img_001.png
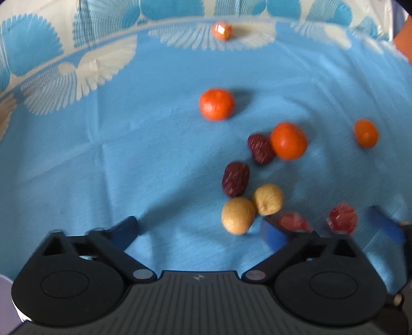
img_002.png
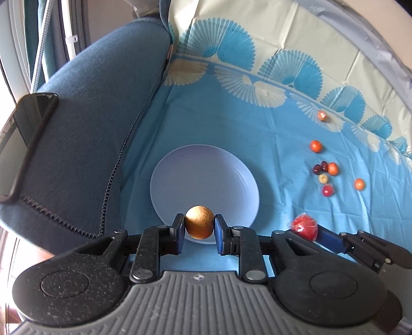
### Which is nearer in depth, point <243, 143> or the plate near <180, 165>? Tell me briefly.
The plate near <180, 165> sits closer.

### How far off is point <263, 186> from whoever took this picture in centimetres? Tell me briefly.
I'd estimate 38.5 centimetres.

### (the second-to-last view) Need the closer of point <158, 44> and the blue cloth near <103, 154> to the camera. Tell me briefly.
The blue cloth near <103, 154>, by the look of it.

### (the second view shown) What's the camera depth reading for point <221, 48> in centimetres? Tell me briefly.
It's 52.7 centimetres away.

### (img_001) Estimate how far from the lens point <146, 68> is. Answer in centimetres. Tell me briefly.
About 24.3 centimetres from the camera.

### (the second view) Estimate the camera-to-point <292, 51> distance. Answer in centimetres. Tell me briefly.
Somewhere near 50.5 centimetres.

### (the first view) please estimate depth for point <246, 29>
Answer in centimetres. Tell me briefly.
It's roughly 29.4 centimetres from the lens.

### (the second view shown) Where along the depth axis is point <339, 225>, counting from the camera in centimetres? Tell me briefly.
About 36.3 centimetres from the camera.

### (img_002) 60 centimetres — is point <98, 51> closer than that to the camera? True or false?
True

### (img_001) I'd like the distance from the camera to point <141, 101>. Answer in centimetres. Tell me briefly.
The depth is 21.1 centimetres.

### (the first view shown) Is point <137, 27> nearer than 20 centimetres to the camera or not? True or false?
False

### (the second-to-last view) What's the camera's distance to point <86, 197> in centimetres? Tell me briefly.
About 15.9 centimetres from the camera.

